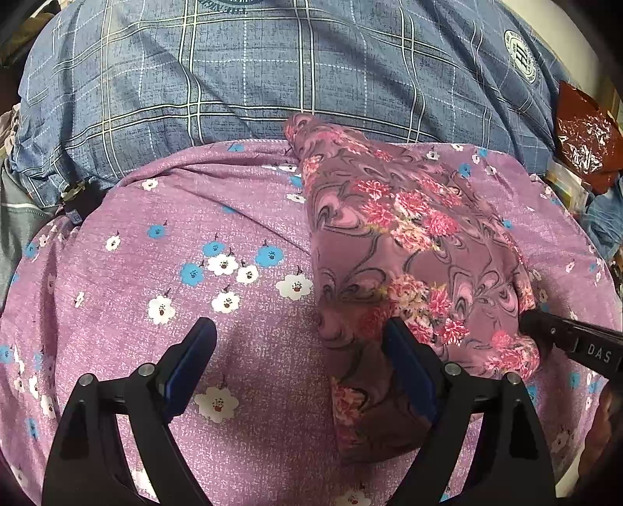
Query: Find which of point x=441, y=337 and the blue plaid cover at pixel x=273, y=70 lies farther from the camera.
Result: Seen from the camera, of point x=441, y=337 and the blue plaid cover at pixel x=273, y=70 the further one is the blue plaid cover at pixel x=273, y=70.
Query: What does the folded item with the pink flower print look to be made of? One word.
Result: Fabric
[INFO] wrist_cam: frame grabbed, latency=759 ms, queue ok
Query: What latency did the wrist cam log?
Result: The wrist cam logged a latency of 759 ms.
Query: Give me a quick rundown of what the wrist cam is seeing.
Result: A black two-finger gripper is over a purple cloth printed with white and blue flowers, with a folded mauve floral cloth lying on top. Behind them is a blue plaid fabric item, and there's some clutter at the sides, including a shiny reddish-brown wrapper on the right.
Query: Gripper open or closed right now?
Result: The gripper is open, with its two fingers spread well apart.
